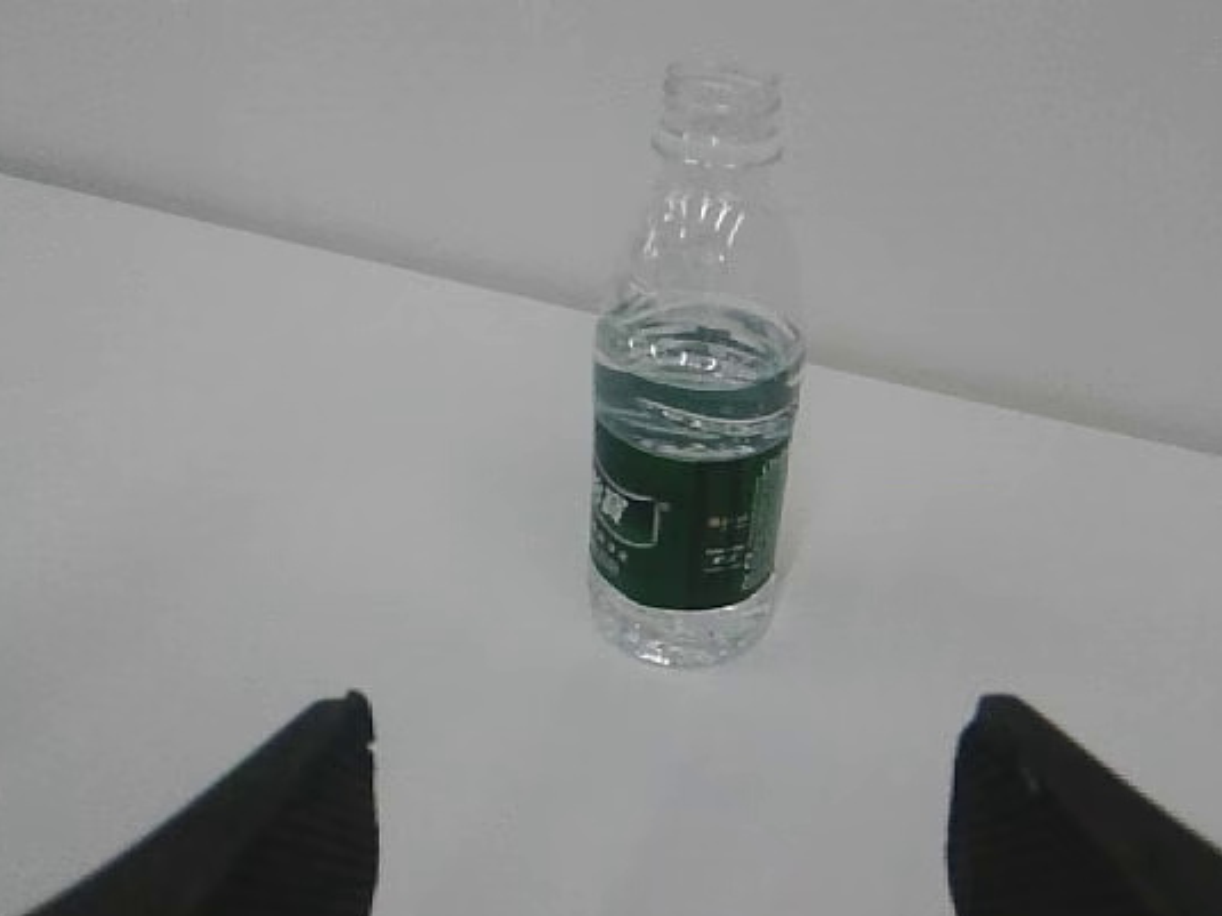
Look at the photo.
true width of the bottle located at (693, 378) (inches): 2.3
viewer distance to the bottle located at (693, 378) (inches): 11.8
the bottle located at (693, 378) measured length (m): 0.173
